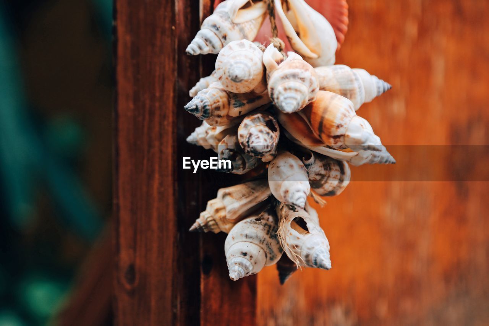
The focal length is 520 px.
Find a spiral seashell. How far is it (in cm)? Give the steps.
Pixel: (224, 104)
Edge pixels: (185, 107), (270, 99)
Apparent span = √((270 - 185)² + (107 - 99)²) = 85 px
Real span ≈ 3.8 cm
Depth = focal length · real span / apparent span = 520 · 3.8 / 85 = 23.2 cm
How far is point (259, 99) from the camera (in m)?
0.238
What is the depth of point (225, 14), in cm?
25.7
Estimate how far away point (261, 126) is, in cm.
22.5
